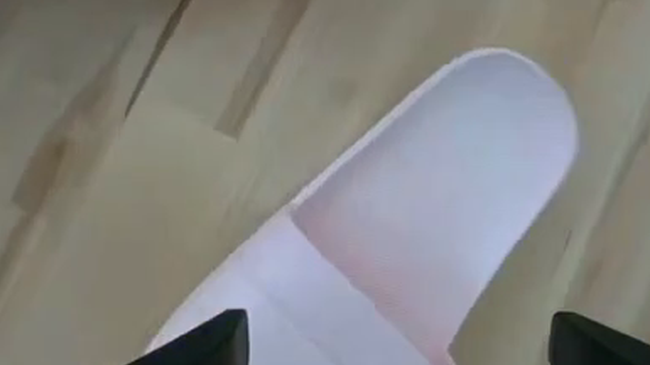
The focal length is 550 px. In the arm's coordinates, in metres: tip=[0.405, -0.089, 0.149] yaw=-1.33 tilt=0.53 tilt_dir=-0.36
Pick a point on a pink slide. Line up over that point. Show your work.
Pink slide: at (424, 215)
Spot straight below the gripper: (308, 313)
Gap right in the image ~ 0.060 m
Gap up in the image ~ 0.040 m
Image right, in the arm's axes = (cos(yaw), sin(yaw)) = (cos(-1.33), sin(-1.33)) = (0.238, -0.971)
Image up, in the arm's axes = (-sin(yaw), cos(yaw)) = (0.971, 0.238)
Move = gap right * image right + gap up * image up = 0.060 * (0.238, -0.971) + 0.040 * (0.971, 0.238) = (0.053, -0.049) m
New position = tip + move = (0.405, -0.089) + (0.053, -0.049) = (0.458, -0.138) m
Distance to move = sqrt(0.053**2 + (-0.049)**2) = 0.072 m
Lined up already (within 0.02 m)? 0.072 >= 0.02, so no
